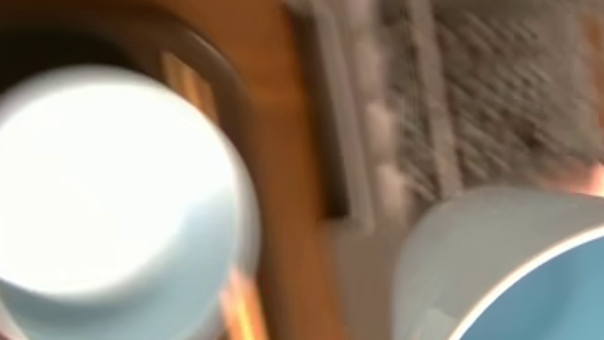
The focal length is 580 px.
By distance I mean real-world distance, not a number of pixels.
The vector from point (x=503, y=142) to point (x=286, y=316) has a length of 0.341m.
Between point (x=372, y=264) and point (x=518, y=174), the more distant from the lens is point (x=518, y=174).
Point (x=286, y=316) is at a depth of 0.369m.
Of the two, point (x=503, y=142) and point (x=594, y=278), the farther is point (x=503, y=142).
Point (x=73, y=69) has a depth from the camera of 0.290m.
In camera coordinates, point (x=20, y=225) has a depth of 0.260m.
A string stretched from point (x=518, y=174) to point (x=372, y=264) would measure 0.304m.
